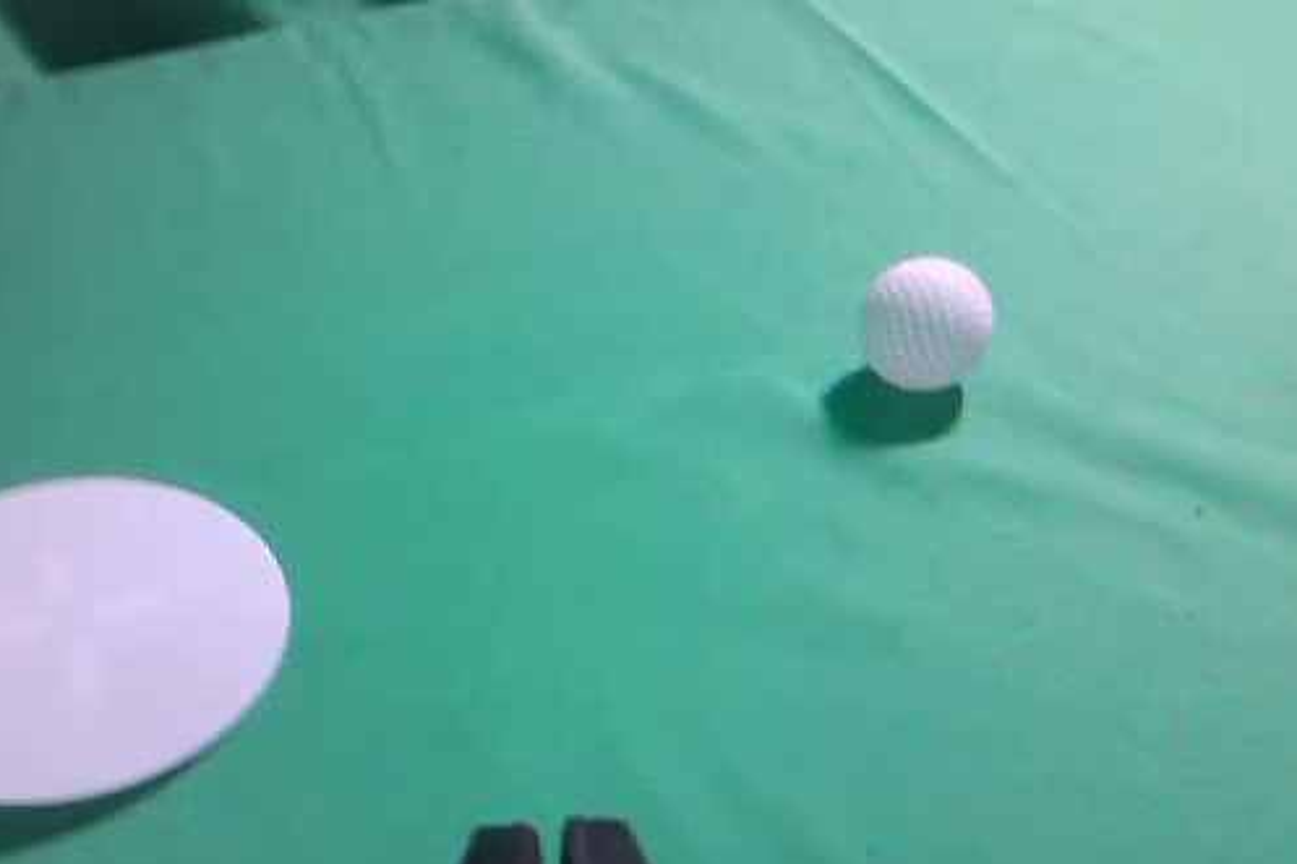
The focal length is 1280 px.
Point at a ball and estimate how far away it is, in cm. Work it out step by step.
Pixel: (930, 319)
Edges: (929, 257), (929, 390)
Size in the image = 390 - 257 = 133 px
Physical size ≈ 4.0 cm
Distance = focal length * physical size / size in the image = 1280 * 4.0 / 133 = 38.5 cm
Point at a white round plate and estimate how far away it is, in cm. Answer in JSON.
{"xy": [71, 632], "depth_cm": 35.8}
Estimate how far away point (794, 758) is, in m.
0.316
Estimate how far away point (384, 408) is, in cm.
43.2
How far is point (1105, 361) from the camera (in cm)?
41.5
